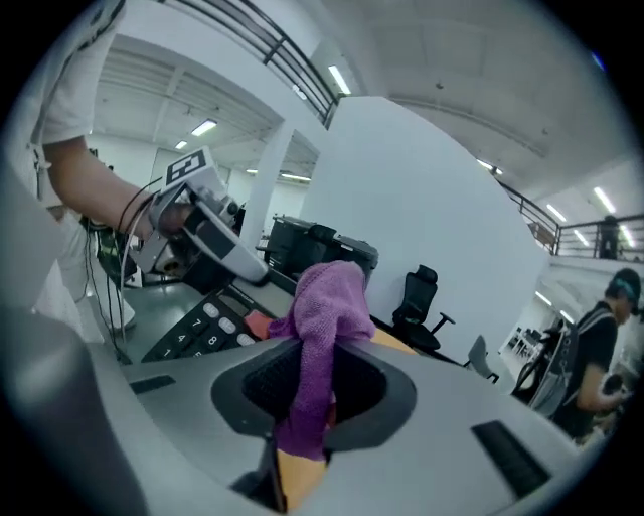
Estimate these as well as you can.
Query: Say the depth of pixel [366, 216]. Report lengths in metres. Answer in JSON.
Result: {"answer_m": 2.07}
Query: Checking: how far is pixel [401, 271] from my camera right now (metres)? Answer in JSON.
Result: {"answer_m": 1.91}
Query: Find the distance between pixel [445, 278] and the camera. Report lengths in metres. Answer in JSON.
Result: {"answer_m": 1.65}
Query: Can you tell me whether pixel [286, 123] or pixel [348, 172] is closer to the camera? Answer in JSON.
Result: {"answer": "pixel [286, 123]"}
Query: Camera distance of pixel [382, 138] (metres)? Answer in JSON.
Result: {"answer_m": 1.81}
Query: For the log: distance between pixel [366, 216] and pixel [260, 214] (metres)? Answer in JSON.
Result: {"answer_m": 1.52}
Query: depth of pixel [260, 214]
Report lengths in metres. Answer in JSON.
Result: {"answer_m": 2.02}
